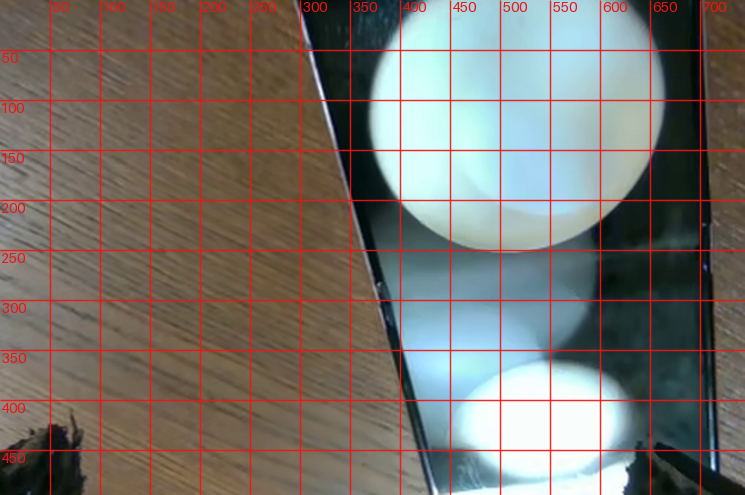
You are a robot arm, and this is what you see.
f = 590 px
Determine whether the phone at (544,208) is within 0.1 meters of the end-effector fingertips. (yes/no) Yes
